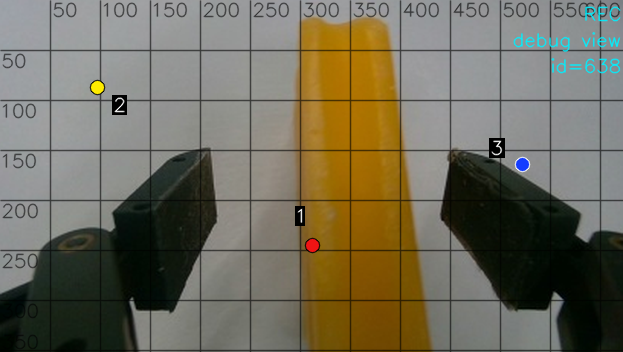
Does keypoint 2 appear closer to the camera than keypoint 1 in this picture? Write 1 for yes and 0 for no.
0
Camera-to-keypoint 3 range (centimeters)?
About 17.2 centimetres
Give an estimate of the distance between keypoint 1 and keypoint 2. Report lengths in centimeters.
About 14.9 centimetres
